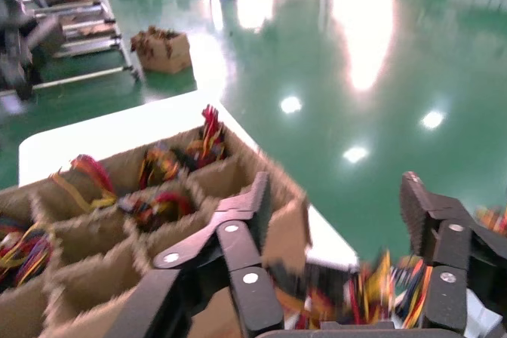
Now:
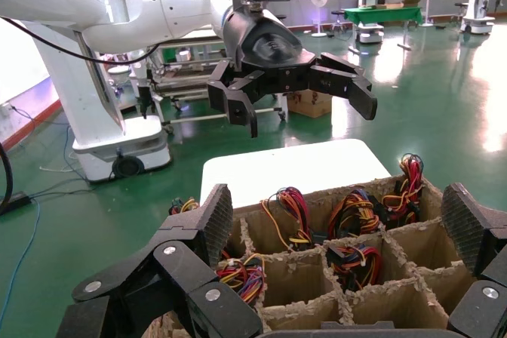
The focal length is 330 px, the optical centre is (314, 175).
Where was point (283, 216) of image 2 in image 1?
[84, 183]
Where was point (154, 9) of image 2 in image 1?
out of view
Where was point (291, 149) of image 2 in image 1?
[135, 109]
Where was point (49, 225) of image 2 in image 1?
out of view
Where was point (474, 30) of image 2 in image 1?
out of view
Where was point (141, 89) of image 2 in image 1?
out of view
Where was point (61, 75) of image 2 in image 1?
out of view
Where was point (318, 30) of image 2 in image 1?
out of view
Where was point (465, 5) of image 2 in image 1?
out of view
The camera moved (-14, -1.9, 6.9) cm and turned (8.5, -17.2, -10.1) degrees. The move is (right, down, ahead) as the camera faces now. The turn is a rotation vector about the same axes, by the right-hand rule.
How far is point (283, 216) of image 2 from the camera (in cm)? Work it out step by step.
Same point in image 1: (84, 183)
Lens distortion: small
With the camera's turn undone = (84, 183) rotated by (-8.5, 17.2, 10.1) degrees = (205, 201)
Shift in x = 205 − 283 = -78 px
Pixels from centre = 205 − 314 = -109 px
Depth = (focal length × move right − pixels from centre × move ahead) / shift = (330 × (-14) − (-109) × 6.9) / (-78) = (-4620 − (-752.1)) / (-78) = -3867.9 / (-78) = 49.6 cm
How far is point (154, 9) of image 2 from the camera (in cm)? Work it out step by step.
Same point in image 1: out of view, so can't triangulate
Depth ≈ 50.1 cm
